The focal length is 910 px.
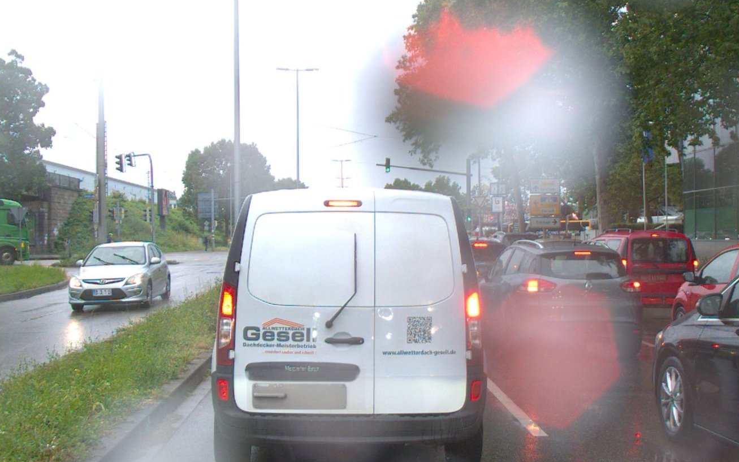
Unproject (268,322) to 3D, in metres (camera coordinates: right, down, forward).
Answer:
(-0.60, 0.52, 5.47)

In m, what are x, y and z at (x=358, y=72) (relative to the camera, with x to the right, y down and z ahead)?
(-0.07, -0.90, 5.47)

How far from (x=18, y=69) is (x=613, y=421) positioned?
85.9 ft

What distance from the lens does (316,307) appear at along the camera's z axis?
546 cm

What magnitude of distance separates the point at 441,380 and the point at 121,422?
253cm

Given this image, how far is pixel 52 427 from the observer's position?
6.11 m

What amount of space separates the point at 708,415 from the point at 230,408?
3.47 meters

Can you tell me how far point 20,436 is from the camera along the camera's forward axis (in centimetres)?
570

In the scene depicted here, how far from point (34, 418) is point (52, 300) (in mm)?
19618

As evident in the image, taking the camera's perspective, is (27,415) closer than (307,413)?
No

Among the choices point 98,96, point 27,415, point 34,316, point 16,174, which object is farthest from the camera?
point 98,96

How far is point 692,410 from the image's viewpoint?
6711mm

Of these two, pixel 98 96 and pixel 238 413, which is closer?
pixel 238 413

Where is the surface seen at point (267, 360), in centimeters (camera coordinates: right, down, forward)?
(-61, 74, 545)

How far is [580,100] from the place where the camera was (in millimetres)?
33743

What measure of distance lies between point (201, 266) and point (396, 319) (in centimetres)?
121

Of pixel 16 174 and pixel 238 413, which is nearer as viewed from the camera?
pixel 238 413

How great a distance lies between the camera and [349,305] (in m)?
5.46

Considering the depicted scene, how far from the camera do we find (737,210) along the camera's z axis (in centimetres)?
4320

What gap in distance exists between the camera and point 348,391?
541 cm

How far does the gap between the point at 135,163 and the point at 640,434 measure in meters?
50.6

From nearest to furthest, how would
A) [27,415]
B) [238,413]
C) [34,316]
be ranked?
[238,413], [27,415], [34,316]

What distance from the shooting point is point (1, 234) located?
5244cm
